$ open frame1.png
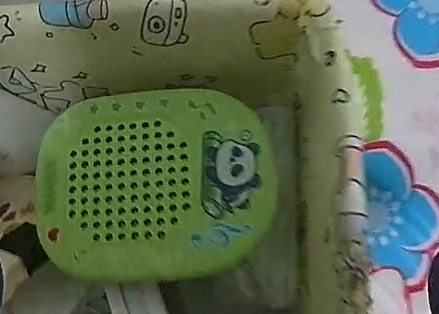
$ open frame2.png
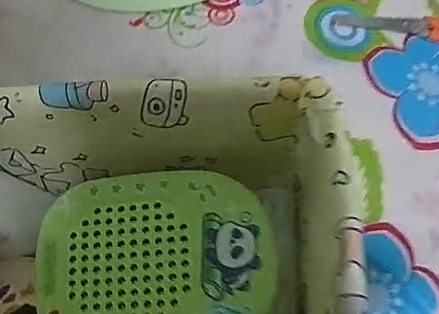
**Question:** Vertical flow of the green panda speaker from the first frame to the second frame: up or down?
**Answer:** down

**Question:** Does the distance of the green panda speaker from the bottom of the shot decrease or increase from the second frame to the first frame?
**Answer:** increase

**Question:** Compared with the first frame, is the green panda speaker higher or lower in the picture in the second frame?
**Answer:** lower

